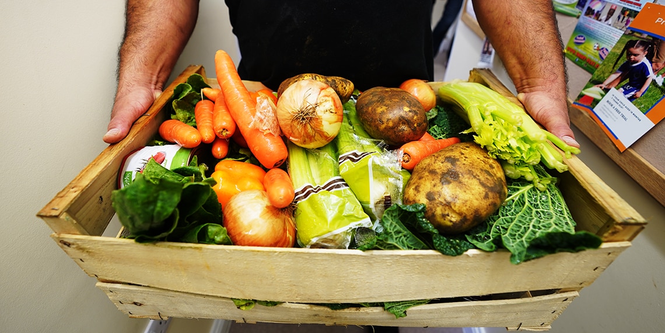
I'd like to know the width of the leek in plastic bag seen at column 368, row 166. Answer in a sentence.
=> The leek in plastic bag seen at column 368, row 166 measures 2.9 inches across.
I'd like to know the width of the potato seen at column 457, row 187. Tell me briefly.
=> The potato seen at column 457, row 187 measures 3.8 inches across.
I'd like to know the width of the striped plastic wrapper seen at column 324, row 199. Answer in a sentence.
=> The striped plastic wrapper seen at column 324, row 199 measures 2.7 inches across.
Depth of the leek in plastic bag seen at column 368, row 166 from the viewer? Answer in a sentence.
=> Relative to the camera, the leek in plastic bag seen at column 368, row 166 sits at a depth of 18.1 inches.
